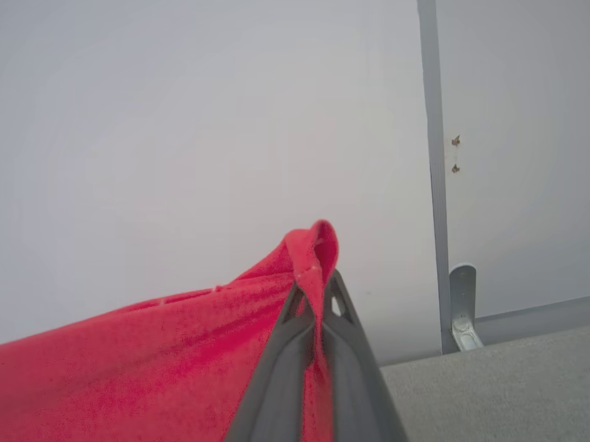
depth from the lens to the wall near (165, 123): 32.6 cm.
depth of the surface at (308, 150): 32.5 cm.
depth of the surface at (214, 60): 32.8 cm.
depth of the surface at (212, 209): 35.7 cm.
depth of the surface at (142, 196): 34.8 cm.
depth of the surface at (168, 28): 32.0 cm.
